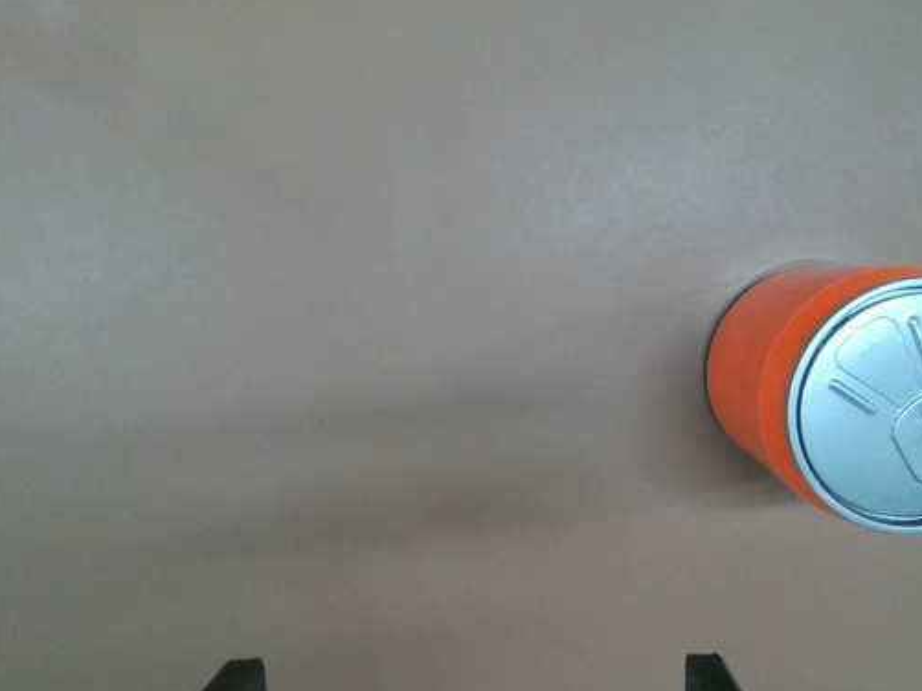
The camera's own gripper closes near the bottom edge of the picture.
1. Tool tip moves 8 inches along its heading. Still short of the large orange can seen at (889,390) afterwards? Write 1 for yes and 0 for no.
1
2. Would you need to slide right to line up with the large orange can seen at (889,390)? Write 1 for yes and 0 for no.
1
